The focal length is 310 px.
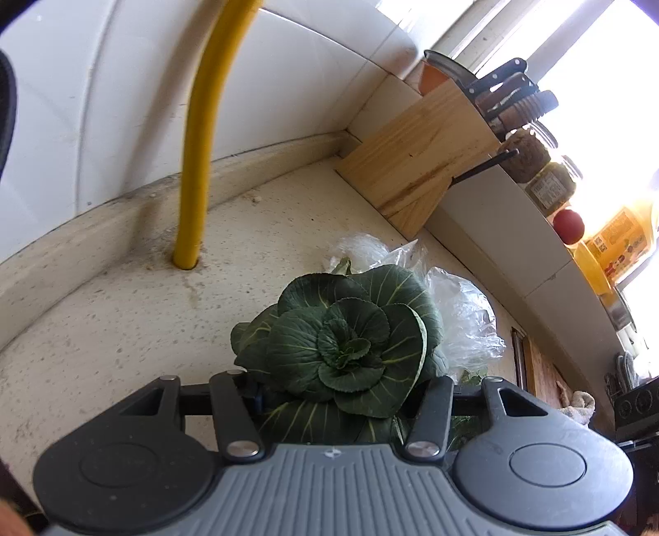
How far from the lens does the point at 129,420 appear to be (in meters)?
0.061

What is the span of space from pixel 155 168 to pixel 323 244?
0.185m

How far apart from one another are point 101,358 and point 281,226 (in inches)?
8.07

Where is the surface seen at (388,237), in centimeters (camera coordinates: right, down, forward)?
(7.7, -6.4, 40.8)

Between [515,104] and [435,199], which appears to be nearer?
[515,104]

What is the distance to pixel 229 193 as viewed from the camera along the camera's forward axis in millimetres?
264

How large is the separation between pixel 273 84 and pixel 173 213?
0.440 ft

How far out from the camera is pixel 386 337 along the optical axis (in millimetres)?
96

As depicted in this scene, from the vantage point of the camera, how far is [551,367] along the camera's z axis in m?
0.449

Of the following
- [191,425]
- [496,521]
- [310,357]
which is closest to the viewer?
[496,521]

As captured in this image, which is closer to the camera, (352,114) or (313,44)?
(313,44)

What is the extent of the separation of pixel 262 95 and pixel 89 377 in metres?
0.238

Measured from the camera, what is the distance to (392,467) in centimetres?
5.4

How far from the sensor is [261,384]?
0.323 ft

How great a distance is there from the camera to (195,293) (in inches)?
7.74

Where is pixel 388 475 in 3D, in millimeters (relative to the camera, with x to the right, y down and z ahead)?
(11, 38, 52)

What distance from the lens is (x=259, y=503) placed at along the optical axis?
0.044m

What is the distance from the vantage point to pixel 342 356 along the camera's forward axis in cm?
9.6

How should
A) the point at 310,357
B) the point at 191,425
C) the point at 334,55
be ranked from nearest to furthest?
1. the point at 310,357
2. the point at 191,425
3. the point at 334,55

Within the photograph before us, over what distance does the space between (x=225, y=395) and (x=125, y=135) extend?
0.480 feet

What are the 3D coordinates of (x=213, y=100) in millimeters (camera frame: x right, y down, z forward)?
(-63, -98, 133)

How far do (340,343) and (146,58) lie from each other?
0.158 m
